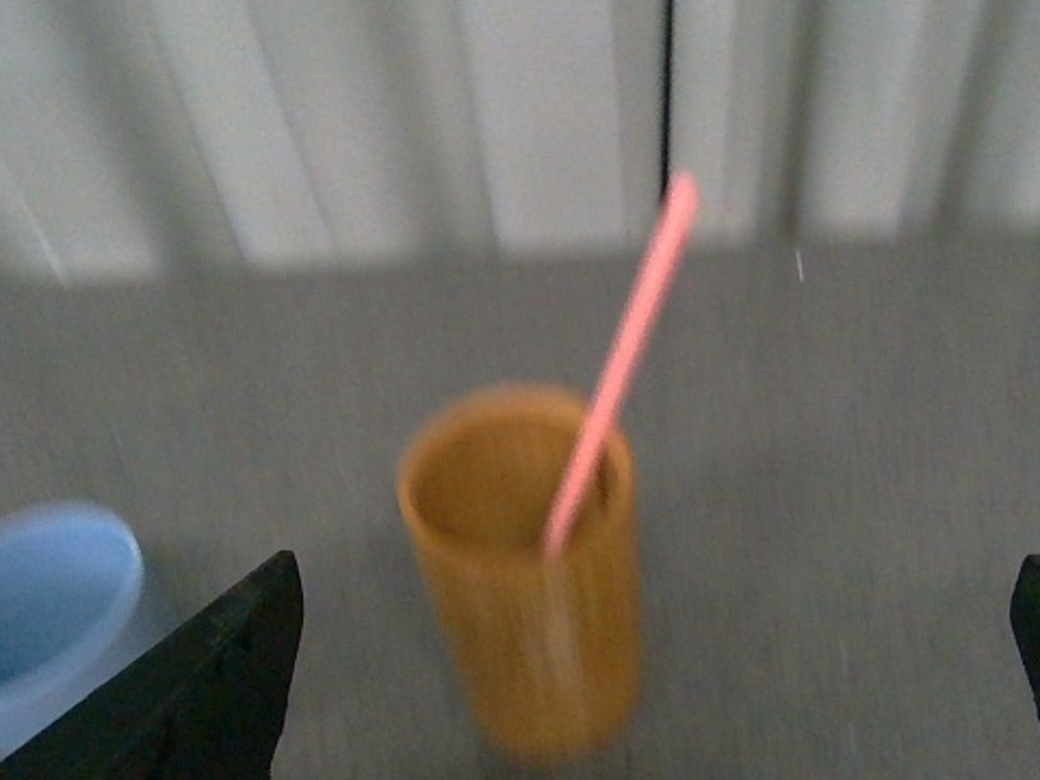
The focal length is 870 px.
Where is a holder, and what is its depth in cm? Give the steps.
Position in the image: (529, 612)
Edges: (433, 606), (635, 538)
Span in the image = √((635 - 433)² + (606 - 538)²) = 213 px
True span ≈ 7.1 cm
Depth = focal length × true span / span in the image = 870 × 7.1 / 213 = 29.0 cm
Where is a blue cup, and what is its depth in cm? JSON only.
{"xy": [18, 620], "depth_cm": 33.2}
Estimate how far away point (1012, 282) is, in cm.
51.5
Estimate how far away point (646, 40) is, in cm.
56.1
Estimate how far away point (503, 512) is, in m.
0.315
